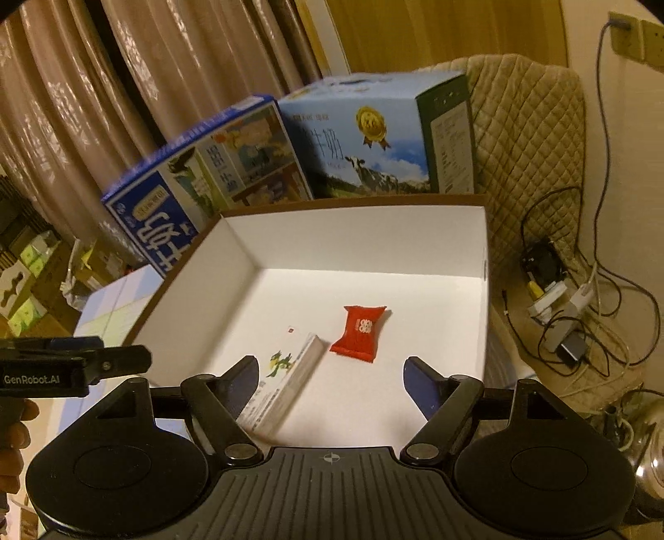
In terms of distance to the camera, which is greater: the red snack packet seen at column 360, row 332 or the quilted cushion seen at column 527, row 125?
A. the red snack packet
B. the quilted cushion
Answer:
B. the quilted cushion
In terms of distance to the camera, which is greater: the point at column 138, row 302 or the cow seen at column 378, row 180?
A. the cow seen at column 378, row 180
B. the point at column 138, row 302
Answer:
B. the point at column 138, row 302
In terms of distance to the camera, which is greater: the point at column 94, row 208 or the point at column 218, row 85?
A. the point at column 218, row 85
B. the point at column 94, row 208
Answer:
B. the point at column 94, row 208
In terms of distance to the camera, which is greater: the point at column 165, row 352 or the point at column 338, row 38?
A. the point at column 338, row 38
B. the point at column 165, row 352
Answer:
A. the point at column 338, row 38
